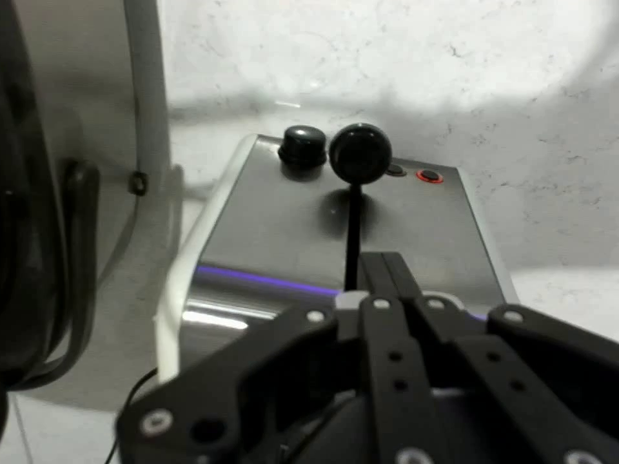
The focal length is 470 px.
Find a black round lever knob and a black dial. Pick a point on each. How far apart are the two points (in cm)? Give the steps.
Black round lever knob: at (360, 153), depth ≈ 23.2 cm
Black dial: at (302, 147), depth ≈ 26.9 cm
Difference in the image plane ≈ 2.9 cm
Depth difference = 26.9 - 23.2 = 3.7 cm
Straight-line distance = sqrt(difference in the image plane^2 + depth difference^2) = sqrt(2.9^2 + 3.7^2) = 4.7 cm
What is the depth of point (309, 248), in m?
0.219
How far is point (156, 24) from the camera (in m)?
0.295
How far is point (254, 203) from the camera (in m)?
0.239
